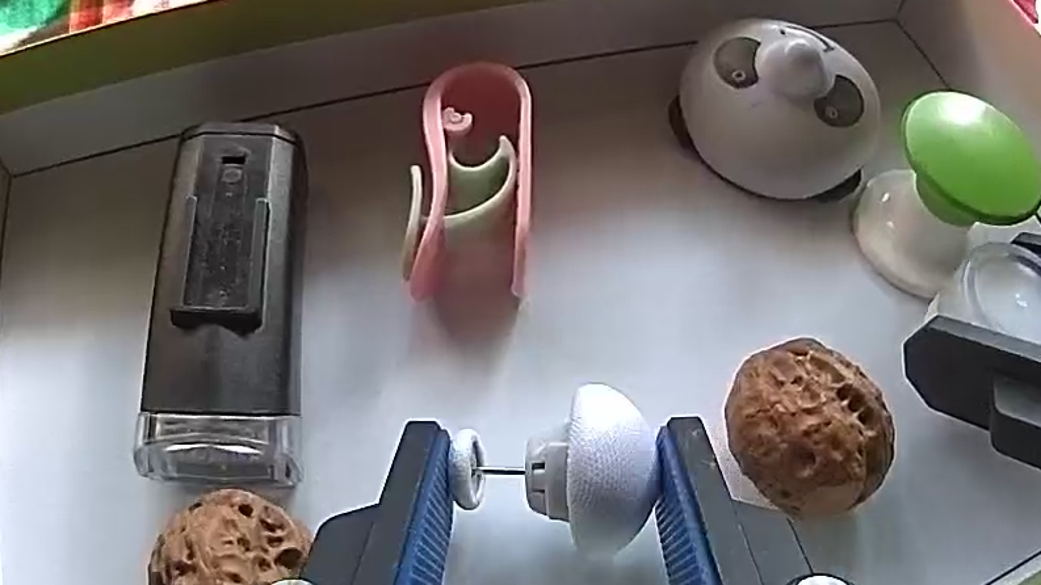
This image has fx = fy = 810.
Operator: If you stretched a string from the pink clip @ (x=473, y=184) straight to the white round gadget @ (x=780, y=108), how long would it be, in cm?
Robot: 6.6
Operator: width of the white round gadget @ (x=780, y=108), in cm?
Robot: 4.4
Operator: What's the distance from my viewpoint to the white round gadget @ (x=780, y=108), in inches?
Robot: 6.4
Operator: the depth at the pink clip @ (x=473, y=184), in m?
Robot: 0.148
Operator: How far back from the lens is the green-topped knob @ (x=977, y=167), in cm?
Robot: 14.1
